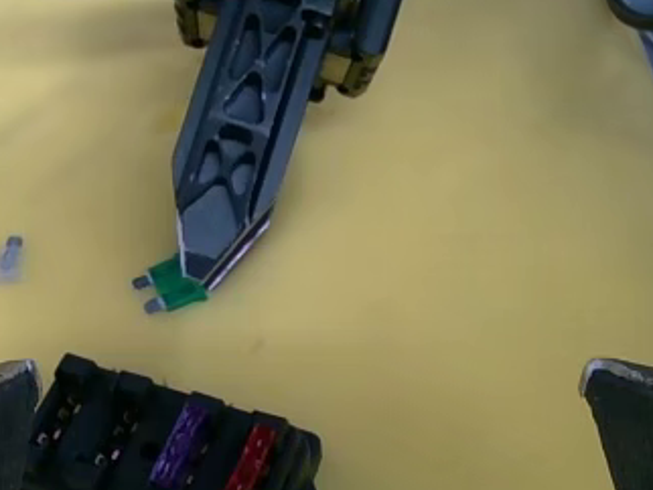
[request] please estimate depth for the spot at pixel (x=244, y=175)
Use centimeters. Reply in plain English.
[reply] The spot at pixel (x=244, y=175) appears at a camera distance of 20.4 centimeters.
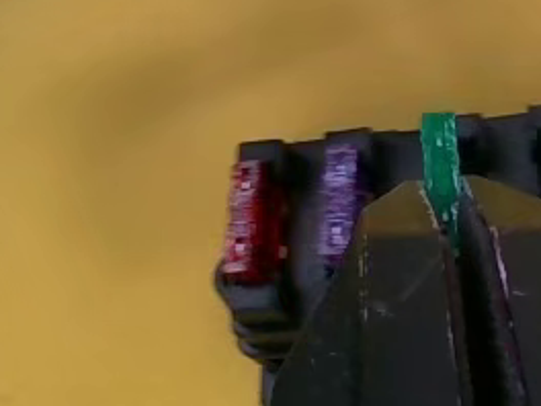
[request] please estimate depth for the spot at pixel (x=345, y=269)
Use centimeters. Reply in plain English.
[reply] The spot at pixel (x=345, y=269) appears at a camera distance of 7.4 centimeters.
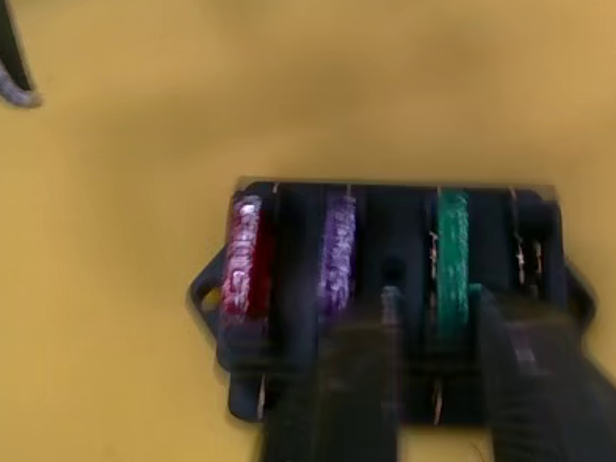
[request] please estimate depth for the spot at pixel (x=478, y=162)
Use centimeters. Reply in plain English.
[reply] The spot at pixel (x=478, y=162) appears at a camera distance of 13.5 centimeters.
